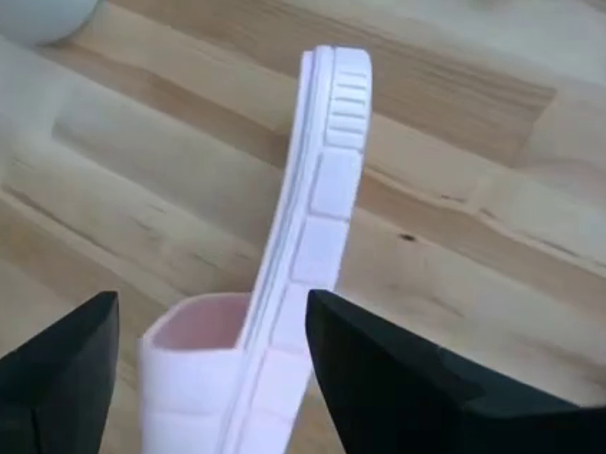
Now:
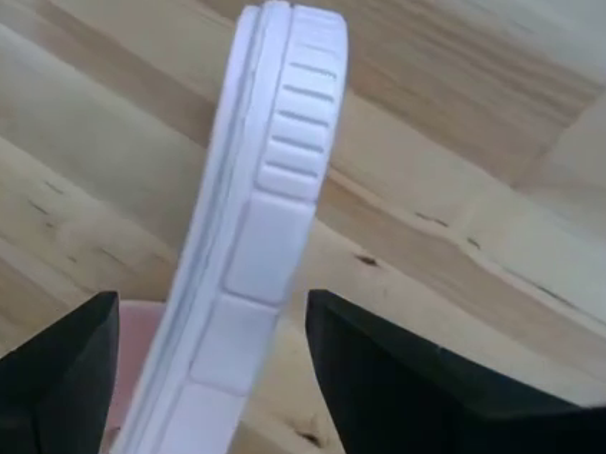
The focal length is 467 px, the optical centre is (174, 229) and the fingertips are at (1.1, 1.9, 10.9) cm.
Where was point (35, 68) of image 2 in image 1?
[146, 122]
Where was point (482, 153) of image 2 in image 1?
[479, 146]
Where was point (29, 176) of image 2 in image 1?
[139, 203]
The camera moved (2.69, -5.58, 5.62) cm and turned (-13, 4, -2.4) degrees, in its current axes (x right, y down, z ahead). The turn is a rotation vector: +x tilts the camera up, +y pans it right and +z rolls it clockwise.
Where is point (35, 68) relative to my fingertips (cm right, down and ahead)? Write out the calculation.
Match in image 1: (146, 122)
Lens distortion: small
Without the rotation = (146, 122) rotated by (13, -4, 2.4) degrees = (116, -1)
Disparity in x = 116 - 35 = 81 px
Pixels from centre = 116 - 174 = -58 px
Depth = (focal length * move right - pixels from centre * move ahead) / disparity = (467 * 2.69 - (-58) * 5.62) / 81 = (1256.23 - (-325.96)) / 81 = 1582.19 / 81 = 19.5 cm
Right of the camera = (x - centre x) * depth / focal length = (35 - 174) * 19.5 / 467 = -5.8 cm
Down from the camera = (y - centre y) * depth / focal length = (68 - 229) * 19.5 / 467 = -6.7 cm
From the fingertips = (right, down, depth) - fingertips = (-5.8, -6.7, 19.5) - (1.1, 1.9, 10.9) = (-6.9, -8.6, 8.6) cm
Is that point where the fingertips would close? no
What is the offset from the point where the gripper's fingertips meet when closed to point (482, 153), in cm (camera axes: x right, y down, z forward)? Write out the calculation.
Match in image 1: (479, 146)
Lens distortion: small
Without the rotation = (479, 146) rotated by (13, -4, 2.4) degrees = (458, 49)
Disparity in y = 49 - 153 = -104 px
Pixels from centre = 49 - 229 = -180 px
Depth = (focal length * move down - pixels from centre * move ahead) / disparity = (467 * (-5.58) - (-180) * 5.62) / (-104) = (-2605.86 - (-1011.6)) / (-104) = -1594.26 / (-104) = 15.3 cm
Right of the camera = (x - centre x) * depth / focal length = (482 - 174) * 15.3 / 467 = 10.1 cm
Down from the camera = (y - centre y) * depth / focal length = (153 - 229) * 15.3 / 467 = -2.5 cm
From the fingertips = (right, down, depth) - fingertips = (10.1, -2.5, 15.3) - (1.1, 1.9, 10.9) = (9.0, -4.4, 4.4) cm
Is that point where the fingertips would close? no
